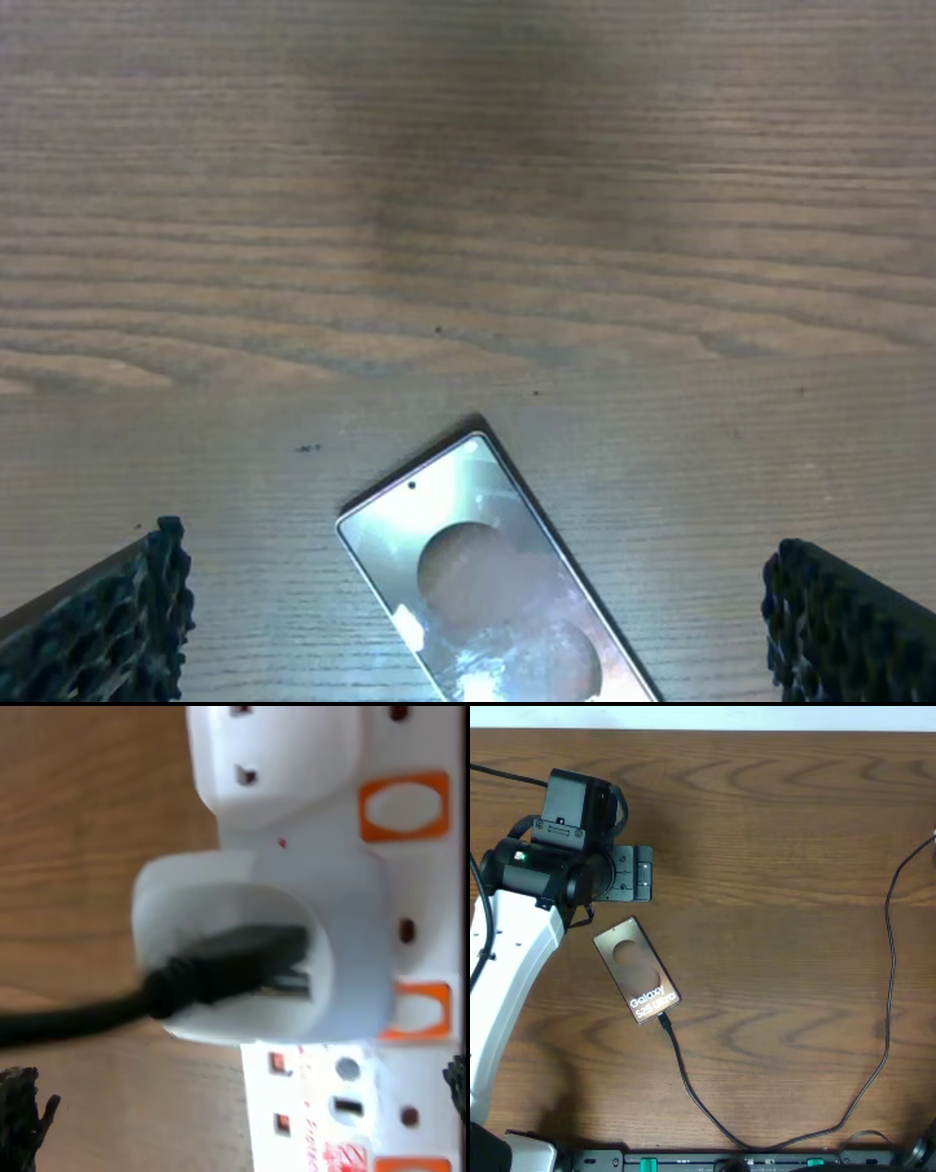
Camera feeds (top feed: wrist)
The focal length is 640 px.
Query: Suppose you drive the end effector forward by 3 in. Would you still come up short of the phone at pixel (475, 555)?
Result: yes
